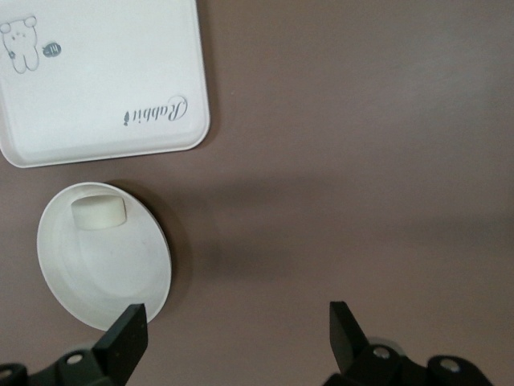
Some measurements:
fingertips to the plate at [102, 271], forward component along the tool axis only?
about 23.8 centimetres
Based on this wrist cam shot, is the plate at [102, 271] left of where the TCP is now? Answer yes or no.
yes
